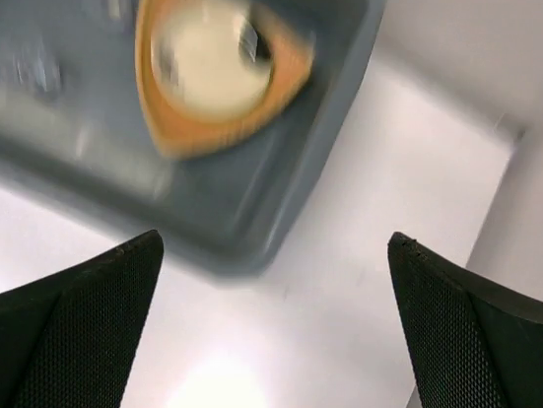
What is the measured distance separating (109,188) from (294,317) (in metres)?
0.291

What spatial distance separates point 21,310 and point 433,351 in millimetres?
96

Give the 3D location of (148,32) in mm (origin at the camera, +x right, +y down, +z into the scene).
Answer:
(-151, -211, 470)

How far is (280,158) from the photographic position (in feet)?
1.620

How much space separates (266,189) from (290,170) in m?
0.084

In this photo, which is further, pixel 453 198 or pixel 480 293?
pixel 453 198

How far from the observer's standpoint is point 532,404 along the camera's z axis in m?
0.064

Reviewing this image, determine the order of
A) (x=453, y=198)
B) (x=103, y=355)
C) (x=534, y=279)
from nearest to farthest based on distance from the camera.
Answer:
(x=103, y=355), (x=534, y=279), (x=453, y=198)

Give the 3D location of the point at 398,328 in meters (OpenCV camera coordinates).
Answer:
(0.182, 0.178, 0.551)

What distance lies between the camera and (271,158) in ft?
1.679

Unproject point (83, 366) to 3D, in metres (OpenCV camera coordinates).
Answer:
(-0.045, 0.039, 0.096)

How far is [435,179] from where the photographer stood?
57.2 cm

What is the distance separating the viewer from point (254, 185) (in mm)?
514

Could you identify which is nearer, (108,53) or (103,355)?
(103,355)

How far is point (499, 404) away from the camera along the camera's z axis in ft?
0.234

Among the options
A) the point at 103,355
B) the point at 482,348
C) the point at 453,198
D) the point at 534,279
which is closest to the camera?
the point at 482,348

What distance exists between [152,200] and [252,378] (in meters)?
0.266

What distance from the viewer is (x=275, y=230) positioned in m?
0.381

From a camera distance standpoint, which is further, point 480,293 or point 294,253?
point 294,253

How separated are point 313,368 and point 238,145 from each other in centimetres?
31.7

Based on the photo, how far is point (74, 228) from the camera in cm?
48.6

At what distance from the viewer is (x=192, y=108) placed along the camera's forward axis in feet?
1.582

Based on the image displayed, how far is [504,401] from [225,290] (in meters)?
0.461
